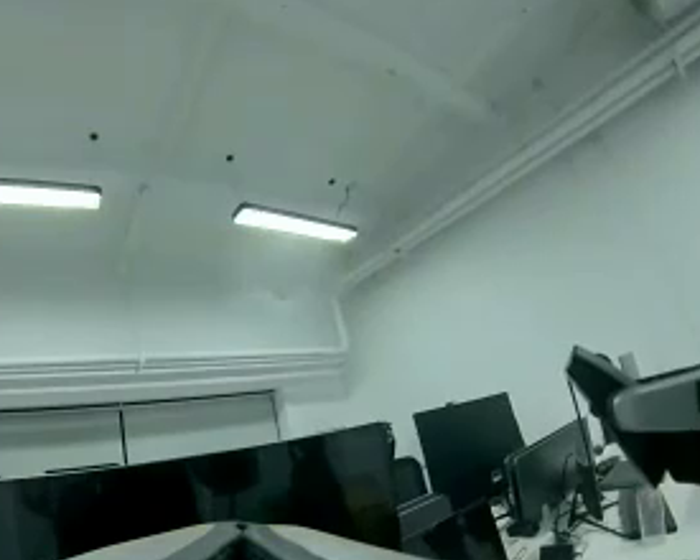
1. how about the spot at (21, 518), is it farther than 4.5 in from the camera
yep
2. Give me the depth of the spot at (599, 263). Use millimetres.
It's about 3054 mm away.
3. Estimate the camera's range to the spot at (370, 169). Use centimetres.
Its depth is about 384.0 cm.
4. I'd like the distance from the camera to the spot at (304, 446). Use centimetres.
Somewhere near 48.6 cm.
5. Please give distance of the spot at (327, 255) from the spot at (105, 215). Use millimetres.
The distance is about 2765 mm.
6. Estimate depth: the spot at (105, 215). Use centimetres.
Looks like 299.9 cm.
